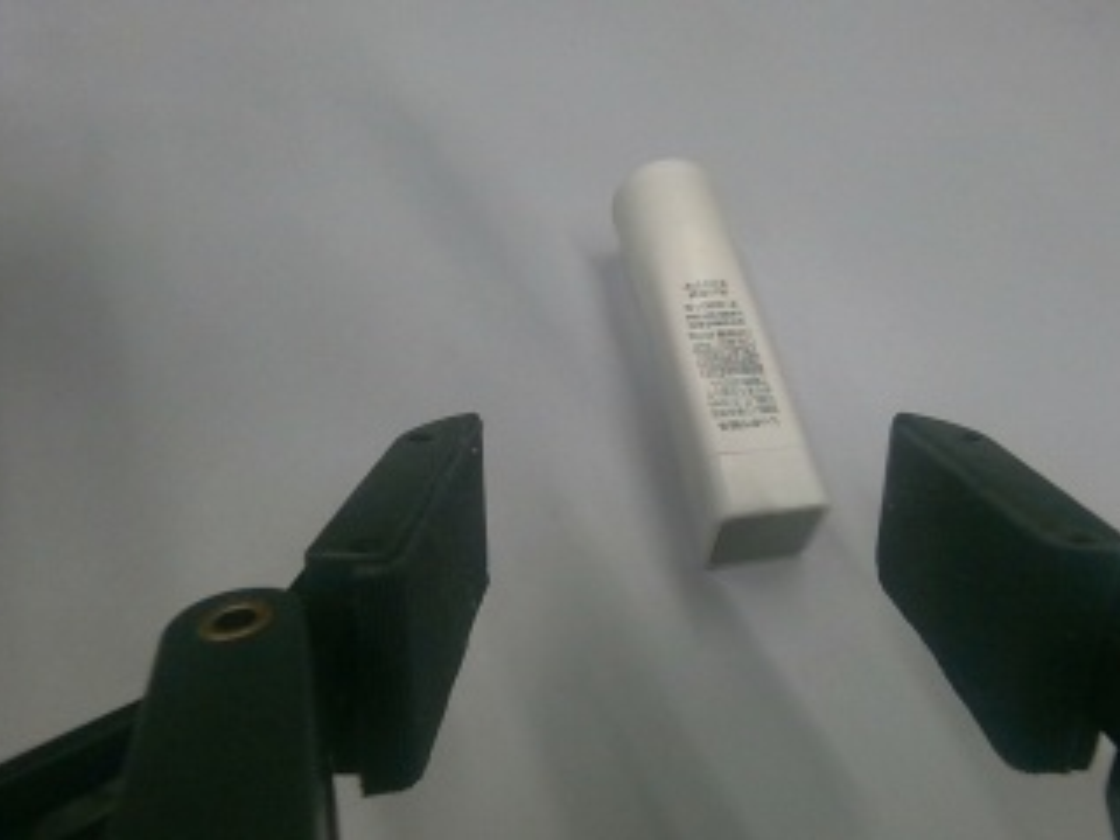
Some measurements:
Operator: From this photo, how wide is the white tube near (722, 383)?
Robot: About 1.9 cm across.
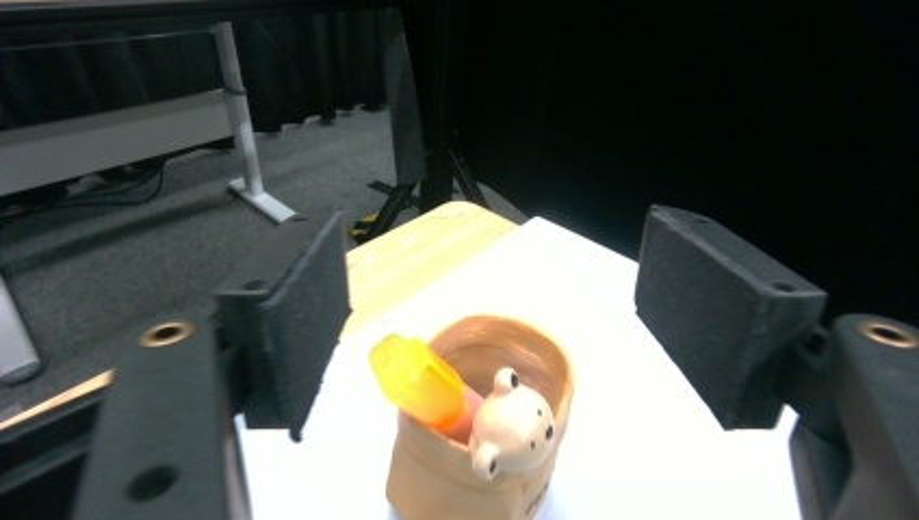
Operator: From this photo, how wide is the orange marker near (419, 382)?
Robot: About 2.1 cm across.
